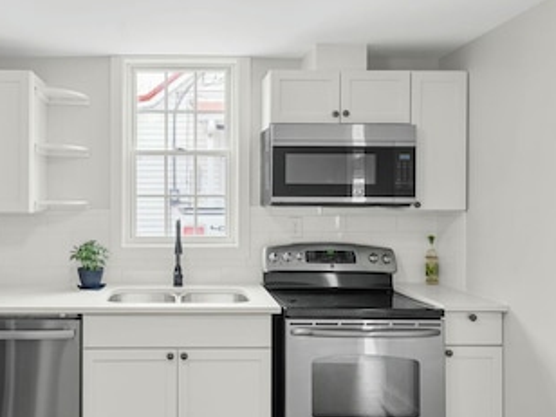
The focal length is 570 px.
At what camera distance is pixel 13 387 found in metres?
2.51

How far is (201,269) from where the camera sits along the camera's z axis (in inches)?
135

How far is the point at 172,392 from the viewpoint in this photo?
2.70 meters

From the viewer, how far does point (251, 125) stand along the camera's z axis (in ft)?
11.5

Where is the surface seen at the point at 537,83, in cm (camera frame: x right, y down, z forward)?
(112, -55, 276)

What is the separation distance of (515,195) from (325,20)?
1.23 m

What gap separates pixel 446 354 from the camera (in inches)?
115

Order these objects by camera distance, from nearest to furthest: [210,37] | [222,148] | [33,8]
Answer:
[33,8], [210,37], [222,148]

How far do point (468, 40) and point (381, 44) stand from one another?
451 millimetres

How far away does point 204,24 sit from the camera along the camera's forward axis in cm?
278

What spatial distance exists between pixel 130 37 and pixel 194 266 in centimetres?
138

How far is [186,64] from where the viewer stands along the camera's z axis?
342cm

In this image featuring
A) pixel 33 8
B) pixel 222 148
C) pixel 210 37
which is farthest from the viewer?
pixel 222 148

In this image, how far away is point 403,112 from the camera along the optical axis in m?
3.27

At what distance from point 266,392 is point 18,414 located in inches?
47.2

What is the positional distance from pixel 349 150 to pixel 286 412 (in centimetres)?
140

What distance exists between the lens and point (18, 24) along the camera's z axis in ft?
8.63

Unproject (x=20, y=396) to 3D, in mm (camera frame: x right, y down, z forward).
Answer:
(-1225, 899, 2518)

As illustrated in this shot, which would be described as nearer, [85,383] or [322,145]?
[85,383]

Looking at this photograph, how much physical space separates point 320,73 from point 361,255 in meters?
1.09

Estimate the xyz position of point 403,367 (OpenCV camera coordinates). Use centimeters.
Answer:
(58, 76, 284)

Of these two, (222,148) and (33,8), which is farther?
(222,148)

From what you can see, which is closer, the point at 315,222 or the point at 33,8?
the point at 33,8
